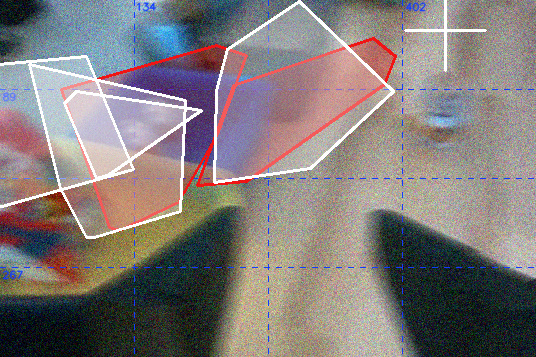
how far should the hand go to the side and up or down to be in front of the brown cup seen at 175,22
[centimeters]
left by 10.7 centimetres, up by 6.3 centimetres

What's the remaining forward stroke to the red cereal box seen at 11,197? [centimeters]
about 10.8 centimetres

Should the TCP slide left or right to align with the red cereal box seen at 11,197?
left

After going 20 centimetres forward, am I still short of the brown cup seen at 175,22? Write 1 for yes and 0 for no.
1

